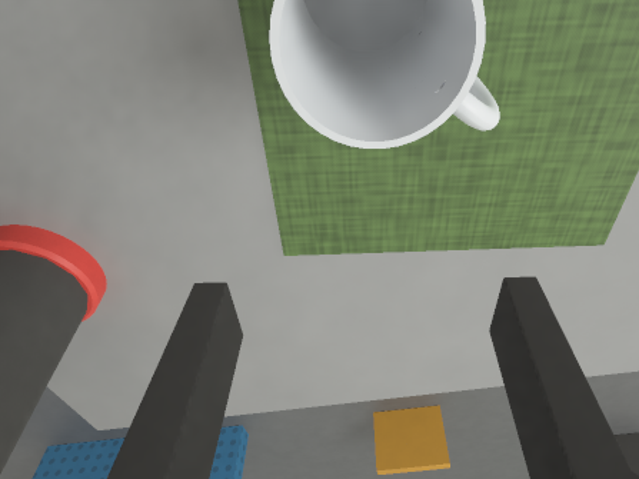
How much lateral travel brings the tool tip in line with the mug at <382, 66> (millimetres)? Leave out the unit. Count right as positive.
11
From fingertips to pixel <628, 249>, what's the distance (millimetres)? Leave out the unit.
335
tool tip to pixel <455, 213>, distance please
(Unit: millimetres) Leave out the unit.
243
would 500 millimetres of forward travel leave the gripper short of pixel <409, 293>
no
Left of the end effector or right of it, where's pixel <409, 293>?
right
